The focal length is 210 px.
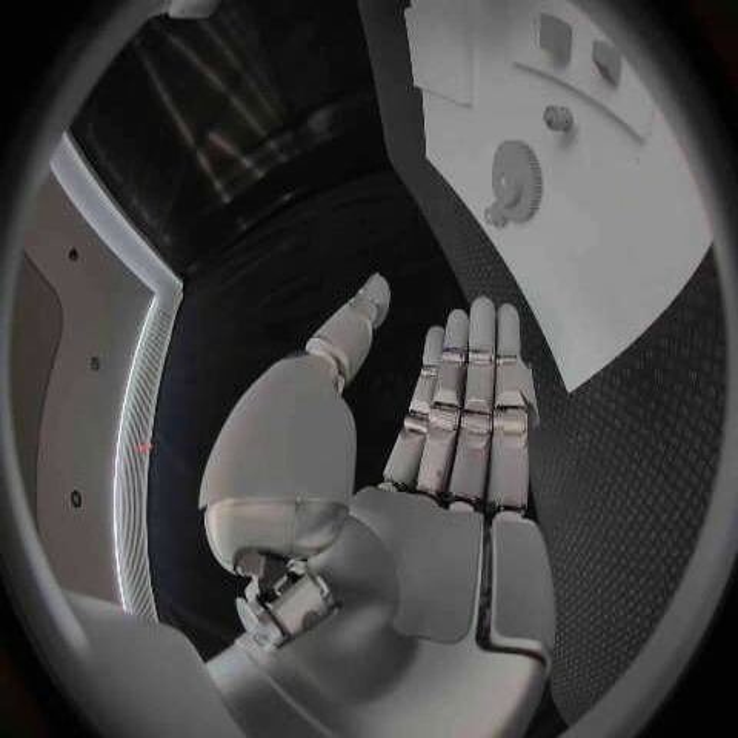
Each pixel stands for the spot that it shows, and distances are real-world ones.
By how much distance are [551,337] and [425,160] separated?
33.8 centimetres

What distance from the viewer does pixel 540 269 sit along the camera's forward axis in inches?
5.61

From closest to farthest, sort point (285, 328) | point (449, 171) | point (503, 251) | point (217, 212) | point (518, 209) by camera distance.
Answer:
point (518, 209) → point (503, 251) → point (449, 171) → point (285, 328) → point (217, 212)

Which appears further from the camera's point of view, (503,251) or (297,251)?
(297,251)

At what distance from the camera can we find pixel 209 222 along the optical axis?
1149 millimetres

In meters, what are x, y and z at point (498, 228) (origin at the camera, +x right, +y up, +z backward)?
(0.143, 0.125, -0.185)

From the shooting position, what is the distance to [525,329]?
192 millimetres

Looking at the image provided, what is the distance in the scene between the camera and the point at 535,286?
15.5 cm

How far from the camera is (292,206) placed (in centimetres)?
124.4

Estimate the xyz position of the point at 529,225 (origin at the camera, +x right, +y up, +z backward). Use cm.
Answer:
(14.4, 10.4, -13.7)

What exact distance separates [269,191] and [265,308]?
31.58 inches

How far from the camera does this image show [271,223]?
4.068 feet

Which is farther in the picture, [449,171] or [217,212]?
[217,212]

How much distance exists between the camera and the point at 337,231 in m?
1.016

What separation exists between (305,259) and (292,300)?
0.737 ft

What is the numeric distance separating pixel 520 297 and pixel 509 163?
11.3 centimetres

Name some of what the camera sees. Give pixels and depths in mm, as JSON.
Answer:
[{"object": "gear", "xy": [512, 183], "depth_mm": 123}]

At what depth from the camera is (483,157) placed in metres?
0.159
